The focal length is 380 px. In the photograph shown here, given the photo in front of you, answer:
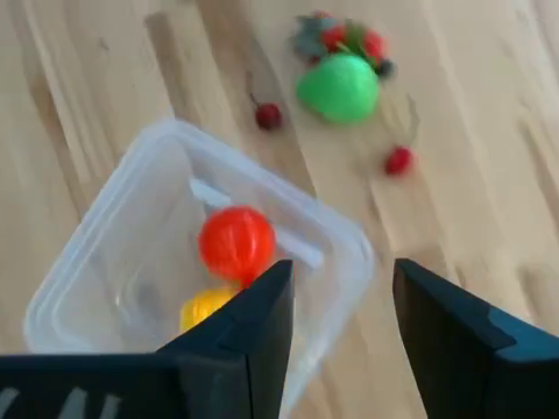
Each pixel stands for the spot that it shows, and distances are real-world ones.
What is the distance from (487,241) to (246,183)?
0.198 m

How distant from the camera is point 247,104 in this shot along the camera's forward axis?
0.308 m

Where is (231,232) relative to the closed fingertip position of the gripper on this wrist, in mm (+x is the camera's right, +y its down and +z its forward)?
(-52, -4, 153)

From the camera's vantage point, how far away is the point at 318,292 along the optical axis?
297 mm

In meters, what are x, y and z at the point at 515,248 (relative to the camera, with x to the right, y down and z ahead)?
(0.190, 0.031, 0.288)

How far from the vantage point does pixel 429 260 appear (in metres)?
0.292

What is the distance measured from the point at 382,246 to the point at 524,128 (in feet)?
0.482

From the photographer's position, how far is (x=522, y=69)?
282mm

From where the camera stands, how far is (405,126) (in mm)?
292

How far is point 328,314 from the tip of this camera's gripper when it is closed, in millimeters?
201

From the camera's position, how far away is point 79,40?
318 millimetres

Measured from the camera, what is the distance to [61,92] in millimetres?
318

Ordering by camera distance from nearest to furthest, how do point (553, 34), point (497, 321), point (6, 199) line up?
point (497, 321) < point (553, 34) < point (6, 199)

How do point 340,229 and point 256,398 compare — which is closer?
point 256,398

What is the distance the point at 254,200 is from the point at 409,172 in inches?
4.89

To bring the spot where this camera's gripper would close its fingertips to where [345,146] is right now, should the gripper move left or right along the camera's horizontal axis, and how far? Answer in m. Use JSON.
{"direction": "right", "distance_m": 0.033}

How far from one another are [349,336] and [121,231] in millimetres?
196

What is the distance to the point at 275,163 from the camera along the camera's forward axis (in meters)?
0.302

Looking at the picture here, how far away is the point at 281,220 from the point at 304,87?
0.105m

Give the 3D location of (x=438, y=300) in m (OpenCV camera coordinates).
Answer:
(0.032, 0.019, 0.074)

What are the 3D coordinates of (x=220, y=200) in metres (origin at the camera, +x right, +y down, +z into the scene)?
(-0.046, -0.007, 0.302)

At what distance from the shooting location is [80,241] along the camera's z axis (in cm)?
30.6

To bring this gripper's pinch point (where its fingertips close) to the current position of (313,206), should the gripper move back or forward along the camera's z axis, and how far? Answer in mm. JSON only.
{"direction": "forward", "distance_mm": 189}

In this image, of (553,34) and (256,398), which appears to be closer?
(256,398)

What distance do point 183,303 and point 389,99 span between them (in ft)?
0.746

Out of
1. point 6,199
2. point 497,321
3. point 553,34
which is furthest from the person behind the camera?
point 6,199

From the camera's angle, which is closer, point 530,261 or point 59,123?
point 530,261
